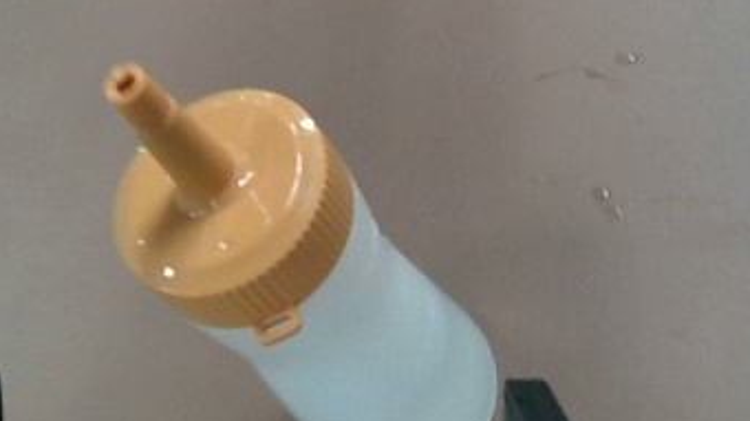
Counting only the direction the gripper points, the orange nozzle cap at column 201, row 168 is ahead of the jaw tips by 2.0 cm.
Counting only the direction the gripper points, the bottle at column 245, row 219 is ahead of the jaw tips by 1.9 cm.
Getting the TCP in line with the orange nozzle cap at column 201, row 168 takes 1.3 cm left and 4.0 cm up.
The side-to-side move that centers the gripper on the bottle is 0.4 cm left.
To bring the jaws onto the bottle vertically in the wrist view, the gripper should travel 3.0 cm up.
